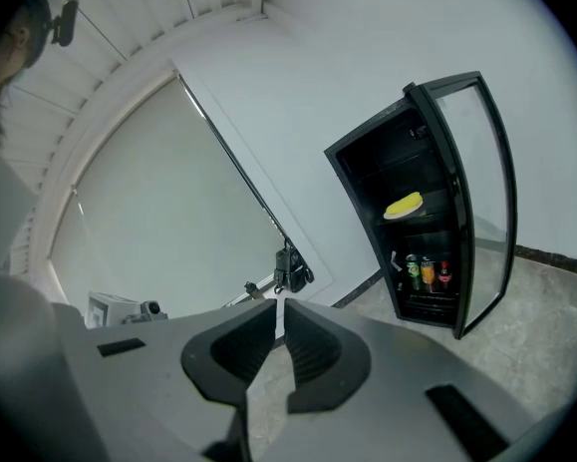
What is the depth value of pixel (x=156, y=198)?
[A] 529 mm [B] 1021 mm
Answer: B
Report the depth value at pixel (x=389, y=245).
[A] 660 mm [B] 2121 mm [C] 1183 mm [D] 3802 mm
Answer: A
How far away does pixel (x=343, y=185) sit from the point where this was shot?
[A] 991 mm [B] 583 mm
Answer: B
Work out how far pixel (x=276, y=204) is from the camera's viewpoint.
[A] 1601 mm [B] 331 mm [C] 560 mm [D] 947 mm
Answer: D
Given pixel (x=346, y=141) and pixel (x=167, y=127), return the one closer to the camera.
[A] pixel (x=346, y=141) [B] pixel (x=167, y=127)
Answer: A
